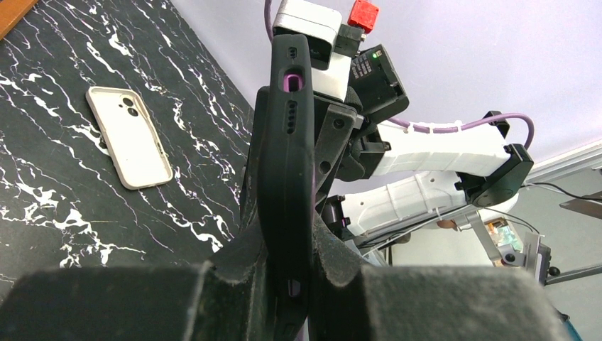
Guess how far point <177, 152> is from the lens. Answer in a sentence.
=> The distance between the lens and point <177, 152> is 493 millimeters.
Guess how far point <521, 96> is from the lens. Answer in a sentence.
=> The distance between the lens and point <521, 96> is 657 millimeters.
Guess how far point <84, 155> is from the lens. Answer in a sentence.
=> The distance between the lens and point <84, 155> is 367 millimeters.
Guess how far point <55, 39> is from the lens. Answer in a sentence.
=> The distance between the lens and point <55, 39> is 403 millimeters.
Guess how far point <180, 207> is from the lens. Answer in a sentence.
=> The distance between the lens and point <180, 207> is 451 millimeters.
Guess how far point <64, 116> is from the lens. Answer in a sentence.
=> The distance between the lens and point <64, 116> is 369 millimeters.
